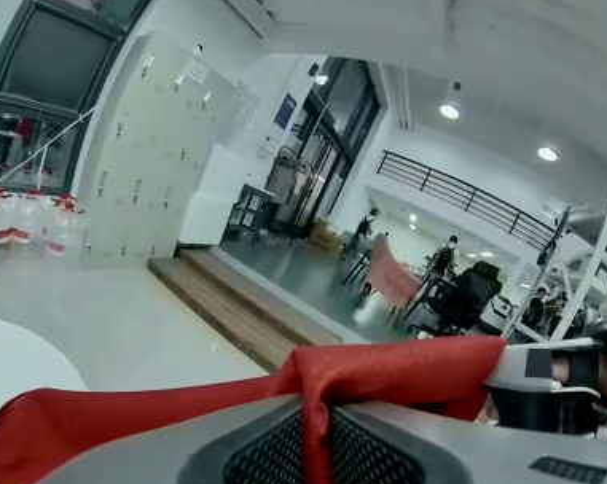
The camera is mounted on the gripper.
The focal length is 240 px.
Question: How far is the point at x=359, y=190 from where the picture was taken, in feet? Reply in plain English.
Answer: Depth: 20.9 feet.

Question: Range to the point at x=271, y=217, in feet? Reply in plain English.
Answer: 14.1 feet, roughly.

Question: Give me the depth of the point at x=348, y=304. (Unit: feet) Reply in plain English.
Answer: It's roughly 7.8 feet from the lens.

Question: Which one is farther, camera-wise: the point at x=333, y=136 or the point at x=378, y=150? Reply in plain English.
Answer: The farther one is the point at x=378, y=150.

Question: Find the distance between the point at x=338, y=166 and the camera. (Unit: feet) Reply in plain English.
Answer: Somewhere near 18.7 feet.

